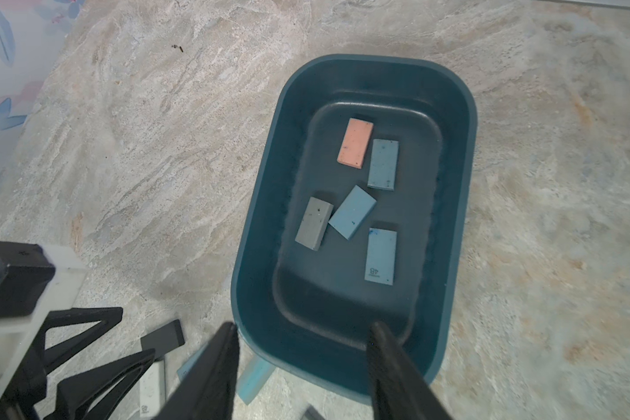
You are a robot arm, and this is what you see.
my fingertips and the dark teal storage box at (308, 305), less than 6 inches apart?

no

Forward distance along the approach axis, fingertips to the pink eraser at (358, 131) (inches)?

8.8 inches

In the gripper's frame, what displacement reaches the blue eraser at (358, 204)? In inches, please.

right: 1.9 inches, then down: 2.6 inches, then forward: 7.0 inches

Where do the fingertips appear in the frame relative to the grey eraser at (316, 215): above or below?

below

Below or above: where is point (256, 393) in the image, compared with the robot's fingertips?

below

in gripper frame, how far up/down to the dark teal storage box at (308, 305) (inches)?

down: 5.8 inches

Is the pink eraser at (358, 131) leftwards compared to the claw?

no

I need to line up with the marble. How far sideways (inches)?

right: 8.9 inches

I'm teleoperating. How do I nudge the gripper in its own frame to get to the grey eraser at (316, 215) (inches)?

right: 0.4 inches, then down: 3.1 inches, then forward: 7.1 inches

